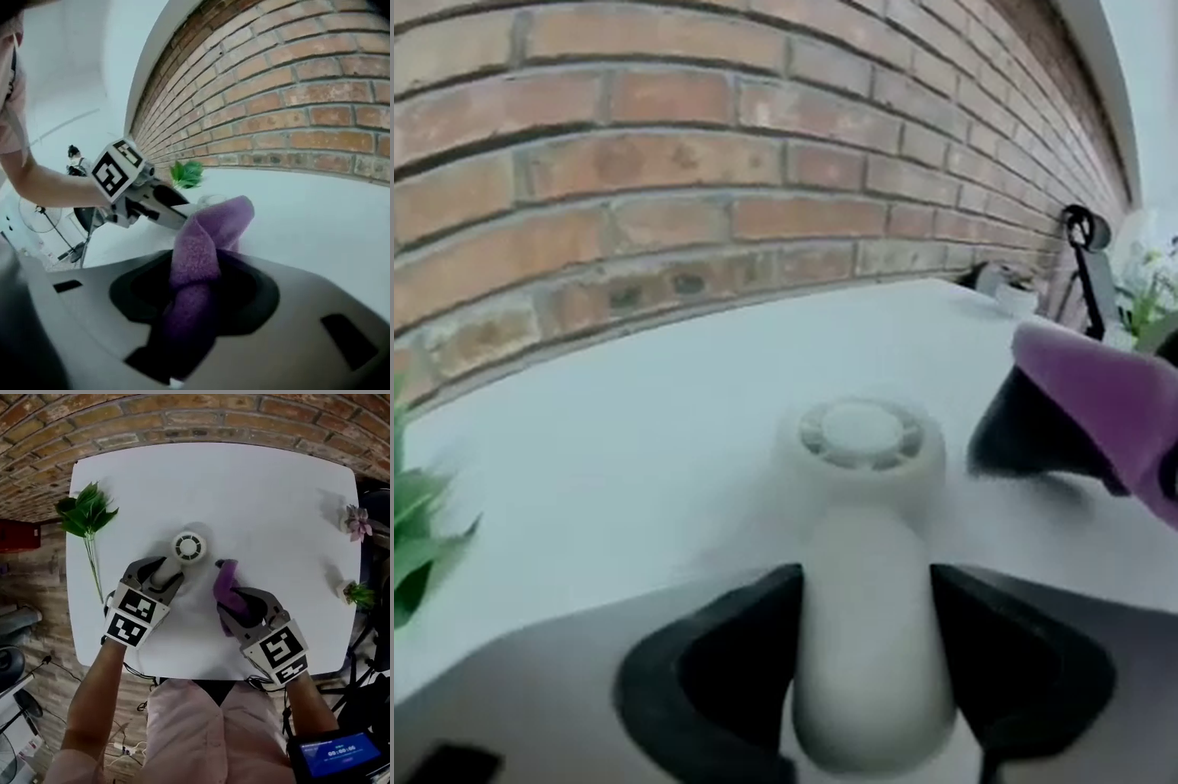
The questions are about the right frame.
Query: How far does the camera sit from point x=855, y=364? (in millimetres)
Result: 264
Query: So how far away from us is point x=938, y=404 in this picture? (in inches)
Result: 8
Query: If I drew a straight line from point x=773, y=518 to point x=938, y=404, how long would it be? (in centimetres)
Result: 15
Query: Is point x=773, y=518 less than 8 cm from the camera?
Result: No
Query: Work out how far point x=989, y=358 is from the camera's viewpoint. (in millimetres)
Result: 270
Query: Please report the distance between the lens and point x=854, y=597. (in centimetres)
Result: 7
